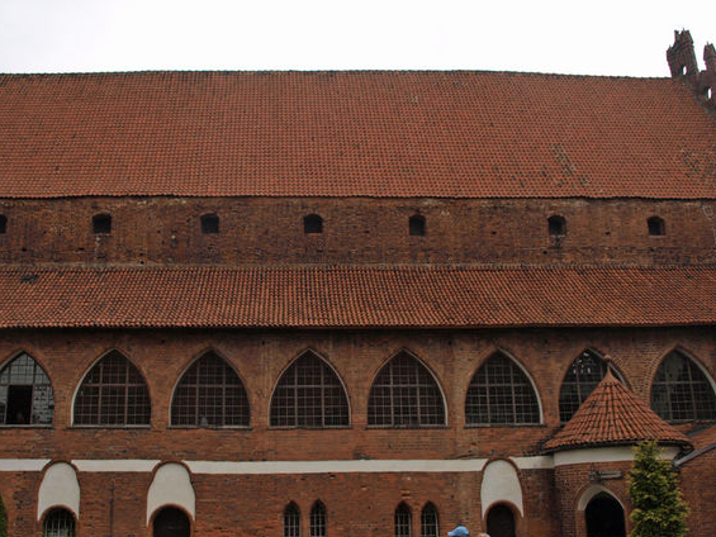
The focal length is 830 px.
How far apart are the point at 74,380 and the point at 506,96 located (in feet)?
64.5

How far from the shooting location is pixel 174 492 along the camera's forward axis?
2190 centimetres

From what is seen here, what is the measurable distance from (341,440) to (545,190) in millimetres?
11266

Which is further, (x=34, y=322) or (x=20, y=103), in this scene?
(x=20, y=103)

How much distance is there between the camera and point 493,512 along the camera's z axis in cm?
2284

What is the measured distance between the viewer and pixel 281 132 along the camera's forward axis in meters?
30.3

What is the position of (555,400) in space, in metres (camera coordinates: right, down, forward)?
(5.60, 3.76, 23.63)

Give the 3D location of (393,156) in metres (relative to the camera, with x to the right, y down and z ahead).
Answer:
(1.23, -3.92, 29.39)

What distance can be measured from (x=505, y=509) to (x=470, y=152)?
12.8m

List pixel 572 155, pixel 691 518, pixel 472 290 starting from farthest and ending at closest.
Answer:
pixel 572 155, pixel 472 290, pixel 691 518

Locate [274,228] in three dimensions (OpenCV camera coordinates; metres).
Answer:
(-2.70, -1.28, 26.73)

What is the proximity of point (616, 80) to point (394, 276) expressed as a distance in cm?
1462

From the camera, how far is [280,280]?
25297 mm

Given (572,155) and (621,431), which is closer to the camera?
(621,431)

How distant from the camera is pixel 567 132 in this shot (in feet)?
102

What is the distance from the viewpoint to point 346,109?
31749mm

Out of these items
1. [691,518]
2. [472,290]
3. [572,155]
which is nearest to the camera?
[691,518]

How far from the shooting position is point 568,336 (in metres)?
24.2

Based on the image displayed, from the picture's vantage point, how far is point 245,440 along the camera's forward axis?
22.5 metres

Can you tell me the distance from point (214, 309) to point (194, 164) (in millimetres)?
6999

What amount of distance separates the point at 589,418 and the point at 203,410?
34.3ft

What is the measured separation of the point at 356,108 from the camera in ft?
104

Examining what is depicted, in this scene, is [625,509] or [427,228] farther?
[427,228]
